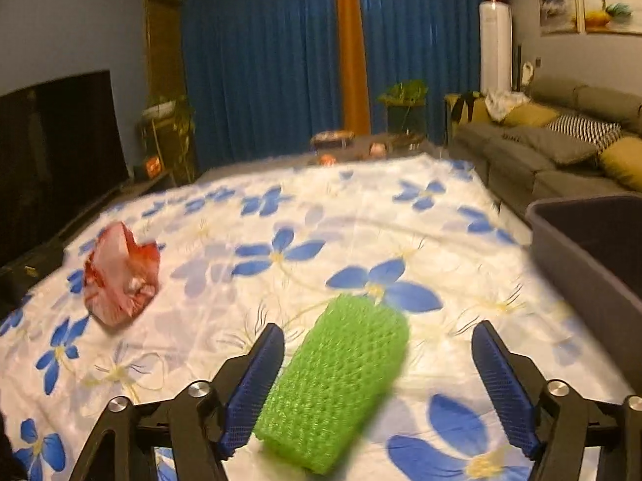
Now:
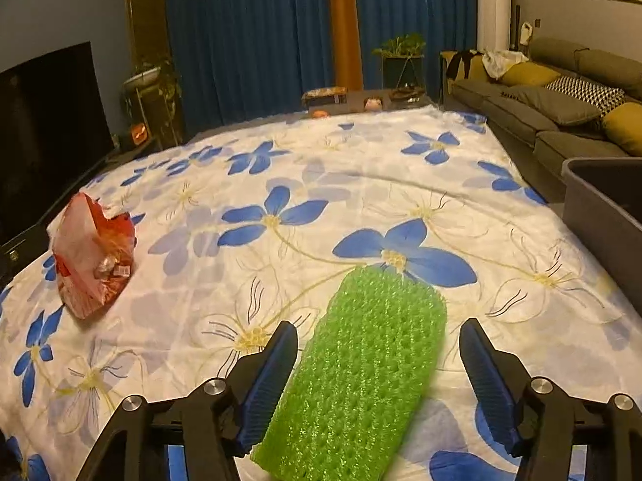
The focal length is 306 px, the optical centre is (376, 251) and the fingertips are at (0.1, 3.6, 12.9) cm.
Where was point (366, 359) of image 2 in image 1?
[338, 357]
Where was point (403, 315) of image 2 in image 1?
[371, 328]
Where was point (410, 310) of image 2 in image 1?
[377, 324]
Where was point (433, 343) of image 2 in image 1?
[393, 349]
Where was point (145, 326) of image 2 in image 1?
[167, 335]
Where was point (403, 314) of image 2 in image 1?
[371, 327]
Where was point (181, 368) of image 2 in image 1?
[198, 367]
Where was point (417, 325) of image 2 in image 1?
[381, 336]
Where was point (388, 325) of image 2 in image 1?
[358, 334]
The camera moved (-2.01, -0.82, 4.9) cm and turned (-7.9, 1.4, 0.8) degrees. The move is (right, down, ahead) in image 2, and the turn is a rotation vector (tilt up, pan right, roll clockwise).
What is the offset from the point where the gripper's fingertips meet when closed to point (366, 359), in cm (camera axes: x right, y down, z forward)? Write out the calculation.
In image 1: (338, 357)
Lens distortion: small
Without the rotation = (338, 357) rotated by (7.9, -1.4, -0.8) degrees = (333, 312)
Parallax in y = 312 - 359 = -47 px
Pixels from centre = 312 - 251 = 61 px
Depth = (focal length * move down - pixels from centre * move ahead) / parallax = (306 * (-0.82) - 61 * 4.9) / (-47) = (-250.92 - 298.9) / (-47) = -549.82 / (-47) = 11.7 cm
Right of the camera ≈ -0.4 cm
Down from the camera ≈ 4.3 cm
From the fingertips = (right, down, depth) - fingertips = (-0.4, 4.3, 11.7) - (0.1, 3.6, 12.9) = (-0.5, 0.7, -1.2) cm
Between the fingers? yes
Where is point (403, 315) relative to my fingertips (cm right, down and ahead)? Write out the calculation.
In image 1: (371, 328)
Lens distortion: small
Without the rotation = (371, 328) rotated by (7.9, -1.4, -0.8) degrees = (364, 285)
Parallax in x = 364 - 403 = -39 px
Pixels from centre = 364 - 376 = -12 px
Depth = (focal length * move right - pixels from centre * move ahead) / parallax = (306 * (-2.01) - (-12) * 4.9) / (-39) = (-615.06 - (-58.8)) / (-39) = -556.26 / (-39) = 14.3 cm
Right of the camera = (x - centre x) * depth / focal length = (403 - 376) * 14.3 / 306 = 1.3 cm
Down from the camera = (y - centre y) * depth / focal length = (315 - 251) * 14.3 / 306 = 3.0 cm
From the fingertips = (right, down, depth) - fingertips = (1.3, 3.0, 14.3) - (0.1, 3.6, 12.9) = (1.2, -0.6, 1.4) cm
Between the fingers? maybe
